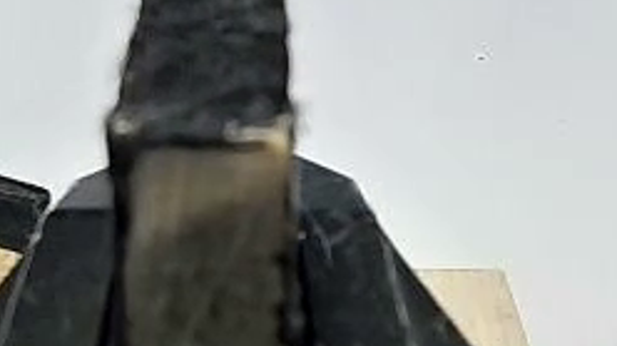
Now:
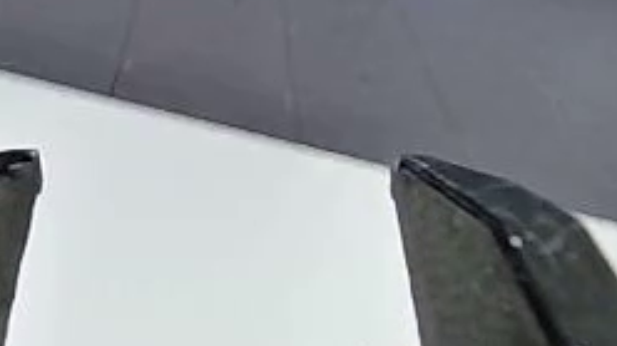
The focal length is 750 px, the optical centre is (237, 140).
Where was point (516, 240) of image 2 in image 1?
on the gripper
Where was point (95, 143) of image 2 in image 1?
out of view
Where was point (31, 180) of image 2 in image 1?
on the gripper
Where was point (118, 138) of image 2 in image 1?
out of view
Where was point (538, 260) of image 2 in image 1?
on the gripper
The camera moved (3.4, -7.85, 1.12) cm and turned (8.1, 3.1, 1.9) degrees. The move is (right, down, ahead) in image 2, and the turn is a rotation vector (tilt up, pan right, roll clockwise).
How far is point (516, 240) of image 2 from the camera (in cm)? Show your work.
Same point in image 1: it moves with the camera, so can't triangulate
Estimated depth ≈ 7.0 cm
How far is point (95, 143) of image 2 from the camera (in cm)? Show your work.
Same point in image 1: out of view, so can't triangulate
Estimated depth ≈ 39.8 cm
